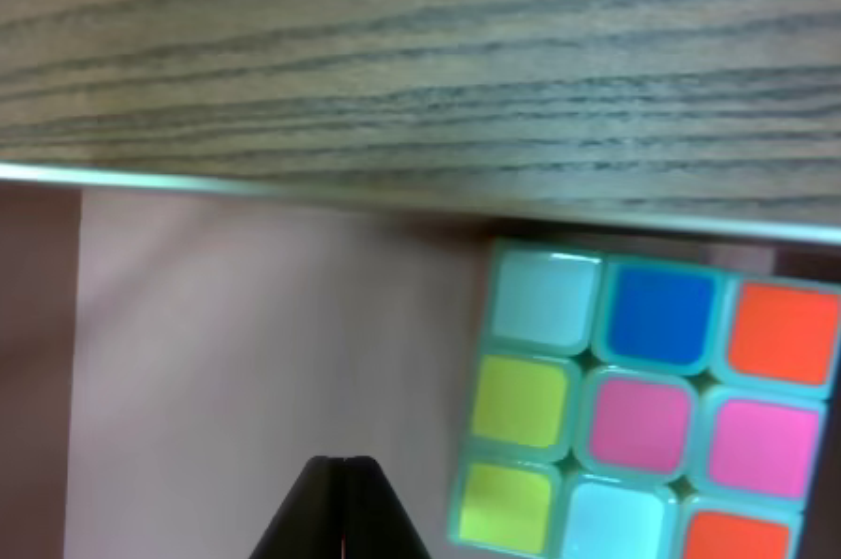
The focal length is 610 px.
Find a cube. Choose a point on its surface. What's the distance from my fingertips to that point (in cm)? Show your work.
Where the fingertips would meet: at (331, 493), depth ≈ 9.5 cm
Cube: at (549, 280), depth ≈ 10.6 cm
Ahead = object depth − fingertip depth = 10.6 − 9.5 = 1.1 cm
Right of the fingertips ≈ 3.8 cm
Down from the fingertips ≈ -3.3 cm
Total distance = √(ahead² + right² + down²) = √(1.1² + 3.8² + (-3.3)²) = 5.2 cm
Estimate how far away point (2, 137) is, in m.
0.19
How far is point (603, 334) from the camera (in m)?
0.10
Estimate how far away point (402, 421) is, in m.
0.17
